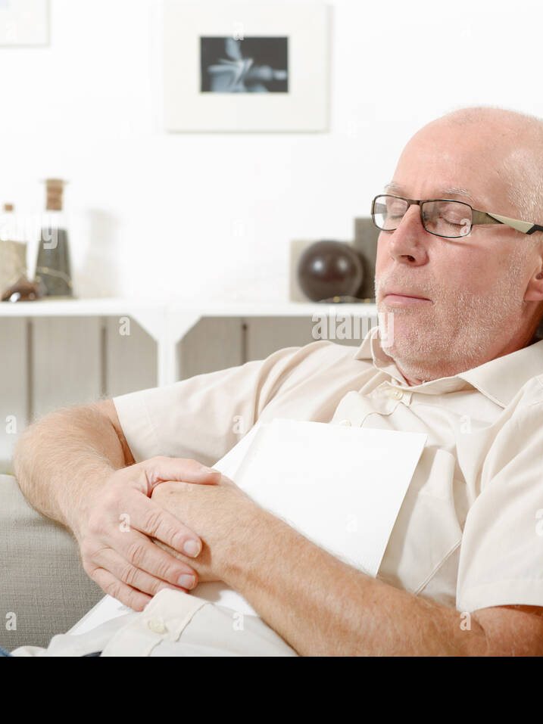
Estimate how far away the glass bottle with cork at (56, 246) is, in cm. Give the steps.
Endpoints: (47, 179), (56, 298)
Physical span ≈ 34.7 cm
Apparent span = √((56 - 47)² + (298 - 179)²) = 119 px
Focal length ≈ 810 px
Distance from the camera = focal length × physical span / apparent span = 810 × 34.7 / 119 = 236.2 cm
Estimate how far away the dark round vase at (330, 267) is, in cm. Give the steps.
Endpoints: (296, 271), (364, 271)
Physical span ≈ 18.4 cm
Apparent span = 364 - 296 = 68 px
Distance from the camera = focal length × physical span / apparent span = 810 × 18.4 / 68 = 219.2 cm
